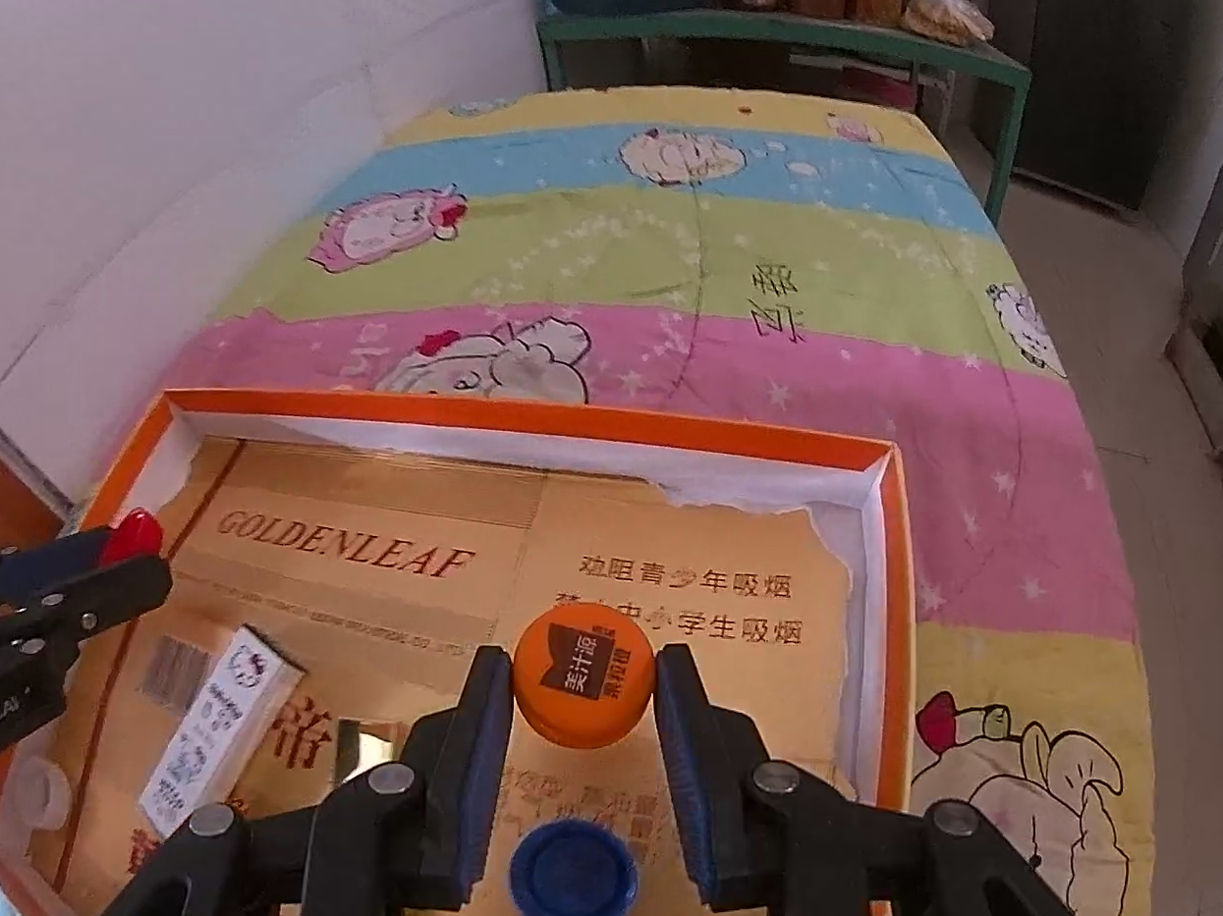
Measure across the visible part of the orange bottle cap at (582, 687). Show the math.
Actual size ≈ 3.0 cm
Edge pixels: (579, 750), (587, 603)
Size in pixels = √((587 - 579)² + (750 - 603)²) = 147 px
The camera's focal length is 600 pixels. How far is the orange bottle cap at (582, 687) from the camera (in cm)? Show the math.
Distance from the camera = focal length × actual size / size in pixels = 600 × 3.0 / 147 = 12.2 cm
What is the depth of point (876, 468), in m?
0.167
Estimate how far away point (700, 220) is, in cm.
30.3
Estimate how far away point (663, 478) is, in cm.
19.7
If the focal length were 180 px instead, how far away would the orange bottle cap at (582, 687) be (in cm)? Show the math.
Distance from the camera = focal length × actual size / size in pixels = 180 × 3.0 / 147 = 3.7 cm
